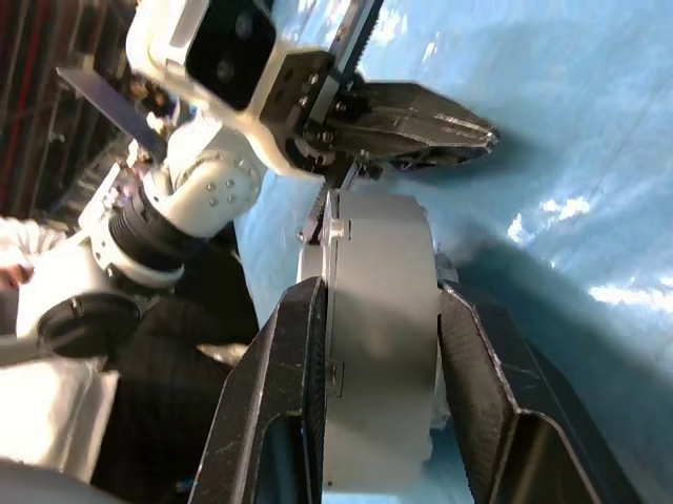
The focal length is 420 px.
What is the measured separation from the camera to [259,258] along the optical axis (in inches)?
13.42

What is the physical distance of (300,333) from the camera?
7.3 centimetres

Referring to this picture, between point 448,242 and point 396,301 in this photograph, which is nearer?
point 396,301

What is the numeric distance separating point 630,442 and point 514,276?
50 millimetres

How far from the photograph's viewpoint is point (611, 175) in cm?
10.7

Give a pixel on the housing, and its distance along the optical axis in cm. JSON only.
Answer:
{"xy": [379, 368], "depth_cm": 8.6}

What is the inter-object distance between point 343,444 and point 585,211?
0.284 feet

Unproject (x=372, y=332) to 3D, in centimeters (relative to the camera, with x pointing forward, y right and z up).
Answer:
(8.6, 0.9, -1.7)

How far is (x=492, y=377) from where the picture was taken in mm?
65

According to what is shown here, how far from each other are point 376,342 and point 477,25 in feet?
0.494

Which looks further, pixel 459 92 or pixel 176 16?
pixel 459 92

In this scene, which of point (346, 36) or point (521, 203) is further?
point (346, 36)

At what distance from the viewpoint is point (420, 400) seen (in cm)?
8.6

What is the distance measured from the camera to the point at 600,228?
105 millimetres

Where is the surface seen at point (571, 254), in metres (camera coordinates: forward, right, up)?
(0.110, 0.064, 0.000)

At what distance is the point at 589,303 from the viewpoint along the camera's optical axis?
10.2 centimetres

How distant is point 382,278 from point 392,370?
1.9 cm

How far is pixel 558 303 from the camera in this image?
0.109 meters
